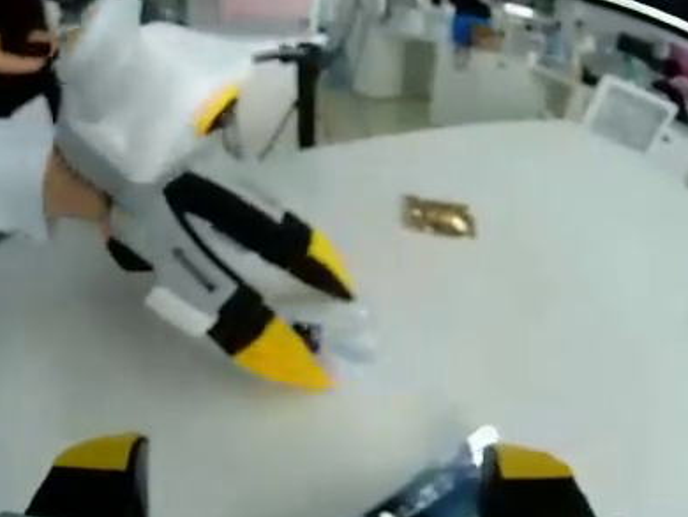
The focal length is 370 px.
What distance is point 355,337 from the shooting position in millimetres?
216

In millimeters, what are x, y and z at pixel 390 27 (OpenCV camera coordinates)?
(438, -1924, 2692)

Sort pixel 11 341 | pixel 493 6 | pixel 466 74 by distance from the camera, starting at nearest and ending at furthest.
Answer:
pixel 11 341 → pixel 466 74 → pixel 493 6

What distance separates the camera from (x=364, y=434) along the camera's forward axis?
166mm

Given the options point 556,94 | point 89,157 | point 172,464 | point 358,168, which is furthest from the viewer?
point 556,94

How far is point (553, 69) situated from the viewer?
192.1 cm

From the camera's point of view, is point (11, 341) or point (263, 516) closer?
point (263, 516)

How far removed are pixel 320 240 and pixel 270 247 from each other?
0.105 ft

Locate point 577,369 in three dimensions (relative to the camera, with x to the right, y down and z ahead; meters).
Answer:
(0.153, 0.069, 0.201)

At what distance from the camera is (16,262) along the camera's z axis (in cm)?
24.9

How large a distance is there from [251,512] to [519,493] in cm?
11.4

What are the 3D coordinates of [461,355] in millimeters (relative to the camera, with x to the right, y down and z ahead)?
(70, 56, 208)

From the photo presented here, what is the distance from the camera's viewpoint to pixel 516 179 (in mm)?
426

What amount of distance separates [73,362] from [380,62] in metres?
3.386

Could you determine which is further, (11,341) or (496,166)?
(496,166)

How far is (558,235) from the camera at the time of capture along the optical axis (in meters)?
0.328

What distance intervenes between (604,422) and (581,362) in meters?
0.046

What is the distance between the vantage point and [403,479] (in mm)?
148

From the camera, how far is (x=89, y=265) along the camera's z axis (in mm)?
252

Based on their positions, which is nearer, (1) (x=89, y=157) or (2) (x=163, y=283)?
(1) (x=89, y=157)

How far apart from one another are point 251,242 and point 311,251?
0.035m

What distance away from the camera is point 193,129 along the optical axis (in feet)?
0.419

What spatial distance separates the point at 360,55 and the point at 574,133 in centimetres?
284.6
